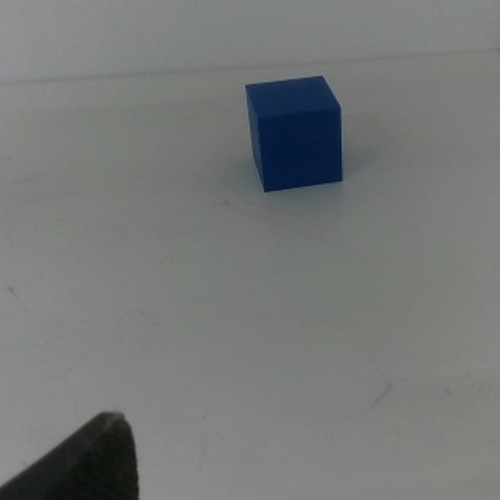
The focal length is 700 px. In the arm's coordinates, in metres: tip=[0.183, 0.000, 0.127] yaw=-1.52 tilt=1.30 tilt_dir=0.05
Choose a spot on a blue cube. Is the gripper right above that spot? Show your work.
Blue cube: pixel (295, 132)
Where the gripper would land: below the picture
Gap right in the picture ≈ -0.019 m
Gap up in the picture ≈ 0.316 m
Picture right, in the arm's axes = (cos(yaw), sin(yaw)) = (cos(-1.52), sin(-1.52)) = (0.051, -0.999)
Picture up, in the arm's axes = (-sin(yaw), cos(yaw)) = (0.999, 0.051)
Move = gap right * picture right + gap up * picture up = -0.019 * (0.051, -0.999) + 0.316 * (0.999, 0.051) = (0.315, 0.035) m
Goal = tip + move = (0.183, 0.000) + (0.315, 0.035) = (0.498, 0.035) m
Distance to move = sqrt(0.315^2 + 0.035^2) = 0.317 m
Lined up (within 0.02 m)? 0.317 >= 0.02, so no
